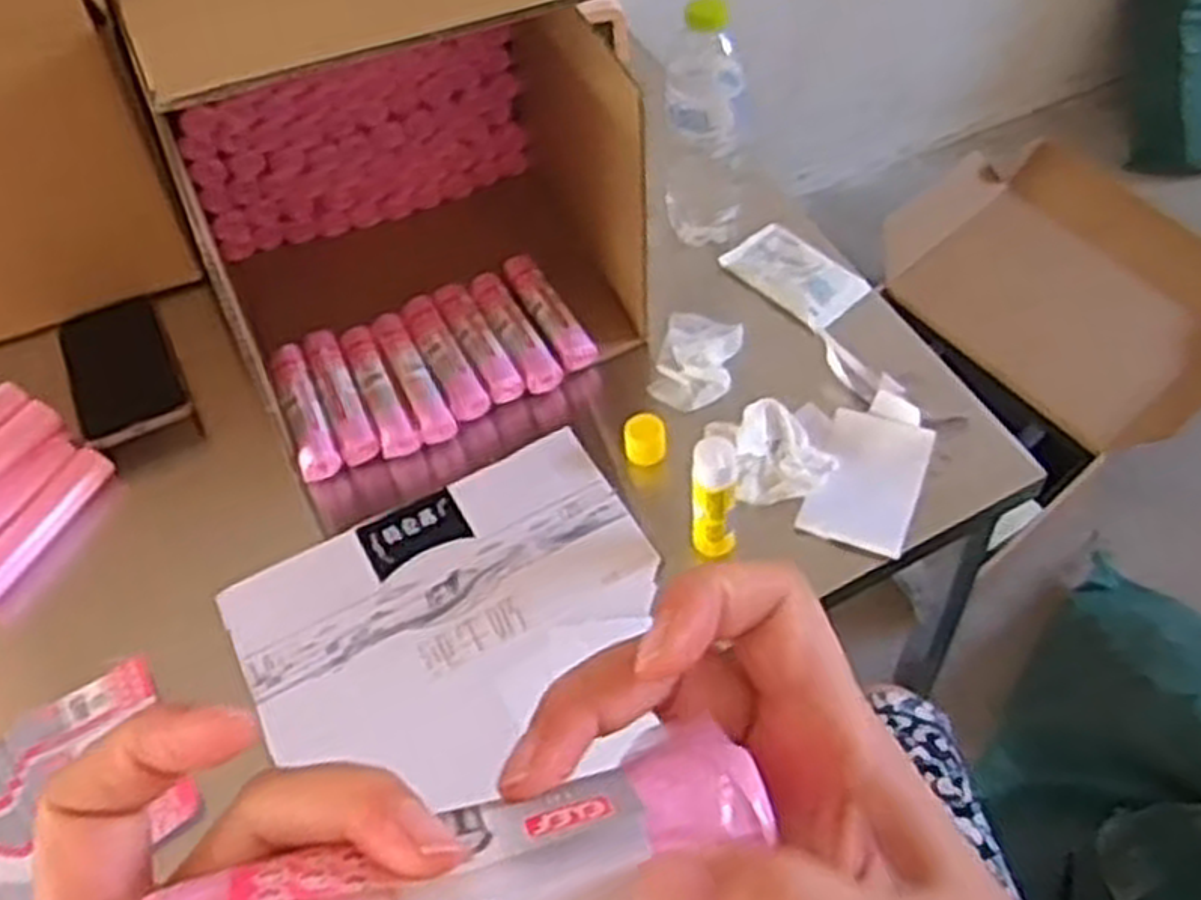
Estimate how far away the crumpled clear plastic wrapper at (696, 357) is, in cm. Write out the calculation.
Opposite edges: (709, 318), (680, 412)
Real size ≈ 8.2 cm
Apparent size = √((709 − 680)² + (412 − 318)²) = 98 px
Focal length ≈ 1130 px
Distance from the camera = focal length × real size ÷ apparent size = 1130 × 8.2 ÷ 98 = 94.6 cm
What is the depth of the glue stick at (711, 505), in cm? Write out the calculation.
Opposite edges: (713, 434), (713, 561)
Real size ≈ 8.9 cm
Apparent size = 561 − 434 = 127 px
Distance from the camera = focal length × real size ÷ apparent size = 1130 × 8.9 ÷ 127 = 79.2 cm
